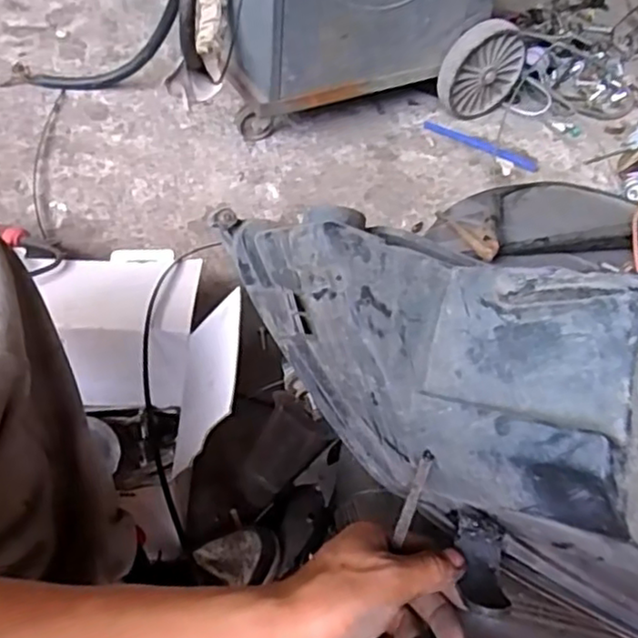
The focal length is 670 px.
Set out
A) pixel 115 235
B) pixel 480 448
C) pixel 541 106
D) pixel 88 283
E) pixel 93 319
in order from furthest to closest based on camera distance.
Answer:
pixel 541 106
pixel 115 235
pixel 88 283
pixel 93 319
pixel 480 448

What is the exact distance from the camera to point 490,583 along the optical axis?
405 millimetres

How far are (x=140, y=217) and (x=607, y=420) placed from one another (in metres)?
0.914

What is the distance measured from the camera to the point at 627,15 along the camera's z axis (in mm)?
1668

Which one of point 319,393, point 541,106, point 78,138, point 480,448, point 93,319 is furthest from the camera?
point 541,106

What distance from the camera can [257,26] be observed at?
1.109 meters

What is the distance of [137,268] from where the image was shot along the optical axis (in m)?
0.856

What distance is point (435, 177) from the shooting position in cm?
124.0

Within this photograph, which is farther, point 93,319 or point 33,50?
point 33,50

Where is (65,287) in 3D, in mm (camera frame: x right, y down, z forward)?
(-303, -38, 799)

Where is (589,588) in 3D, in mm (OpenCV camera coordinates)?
(162, 161, 399)

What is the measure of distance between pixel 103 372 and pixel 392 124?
831mm

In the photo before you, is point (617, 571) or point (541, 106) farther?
point (541, 106)

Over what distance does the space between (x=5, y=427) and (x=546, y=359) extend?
0.376 metres

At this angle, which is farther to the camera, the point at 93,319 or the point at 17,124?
the point at 17,124

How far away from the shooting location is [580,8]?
169.8cm

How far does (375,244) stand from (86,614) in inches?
9.44

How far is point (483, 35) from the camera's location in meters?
1.220

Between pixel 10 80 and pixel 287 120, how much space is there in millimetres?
549

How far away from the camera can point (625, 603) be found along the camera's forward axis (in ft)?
1.274

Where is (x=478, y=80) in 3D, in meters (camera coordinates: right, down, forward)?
(0.310, -0.464, 1.293)

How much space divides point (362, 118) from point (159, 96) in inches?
16.14

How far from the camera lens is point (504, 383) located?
0.355 meters
